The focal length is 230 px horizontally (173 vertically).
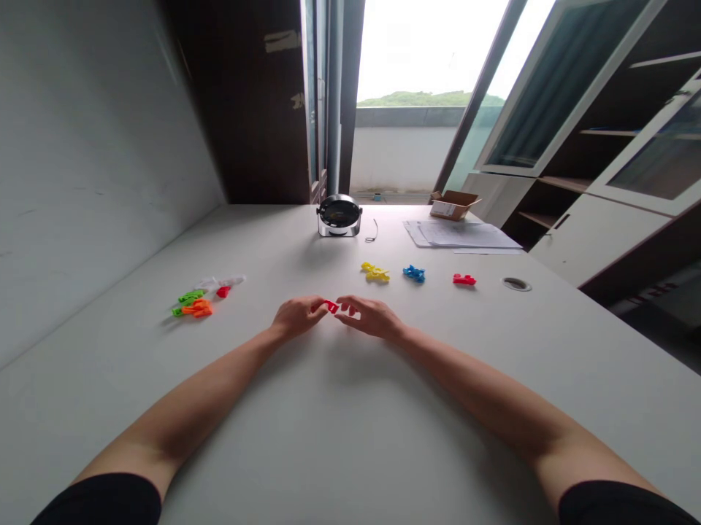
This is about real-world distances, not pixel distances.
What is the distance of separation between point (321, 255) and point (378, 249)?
7.47 inches

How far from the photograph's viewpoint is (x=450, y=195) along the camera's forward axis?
38.02 inches

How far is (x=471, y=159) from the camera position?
1919 mm

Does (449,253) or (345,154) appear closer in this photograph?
(449,253)

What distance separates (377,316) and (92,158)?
0.811 m

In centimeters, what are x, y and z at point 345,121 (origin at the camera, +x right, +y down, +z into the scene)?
(-3.9, -133.0, 161.5)

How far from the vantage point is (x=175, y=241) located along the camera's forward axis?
786 millimetres

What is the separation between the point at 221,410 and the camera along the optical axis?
30.0 cm

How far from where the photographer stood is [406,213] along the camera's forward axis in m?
1.059

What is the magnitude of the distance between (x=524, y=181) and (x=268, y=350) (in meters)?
2.210

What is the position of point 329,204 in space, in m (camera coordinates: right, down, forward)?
(-0.071, -0.257, 0.750)

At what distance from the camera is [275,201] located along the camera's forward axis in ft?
3.626

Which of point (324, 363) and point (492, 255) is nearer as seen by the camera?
point (324, 363)

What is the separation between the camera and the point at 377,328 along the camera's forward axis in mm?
431

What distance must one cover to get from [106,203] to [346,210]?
0.658 metres

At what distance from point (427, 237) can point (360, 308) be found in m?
0.538

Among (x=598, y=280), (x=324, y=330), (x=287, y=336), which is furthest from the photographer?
(x=598, y=280)

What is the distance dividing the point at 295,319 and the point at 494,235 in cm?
83.0

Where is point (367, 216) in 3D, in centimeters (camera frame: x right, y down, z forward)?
(7.1, -27.0, 102.3)

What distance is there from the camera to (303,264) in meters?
0.687

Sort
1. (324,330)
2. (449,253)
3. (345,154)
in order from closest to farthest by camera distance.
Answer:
(324,330)
(449,253)
(345,154)

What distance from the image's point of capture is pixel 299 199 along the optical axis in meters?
1.102
